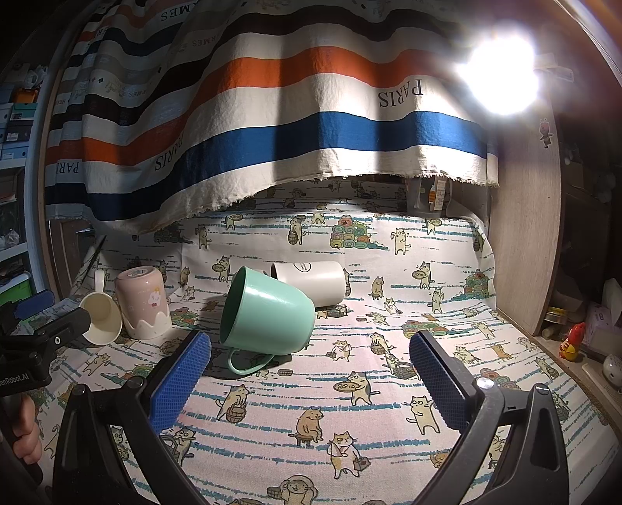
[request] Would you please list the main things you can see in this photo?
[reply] There are several mugs and cups, a cat-print cloth, a striped curtain, a bright lamp, gripper jaws and part of a hand.
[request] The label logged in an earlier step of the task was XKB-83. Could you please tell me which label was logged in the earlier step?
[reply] The label logged in the earlier step was XKB-83.
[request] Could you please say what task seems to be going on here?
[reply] Picking up or arranging mugs
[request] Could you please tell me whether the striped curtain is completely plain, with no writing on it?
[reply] No, the curtain has writing on it.
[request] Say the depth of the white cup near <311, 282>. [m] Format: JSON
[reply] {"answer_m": 0.358}
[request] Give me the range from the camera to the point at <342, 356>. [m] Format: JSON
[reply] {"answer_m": 0.267}
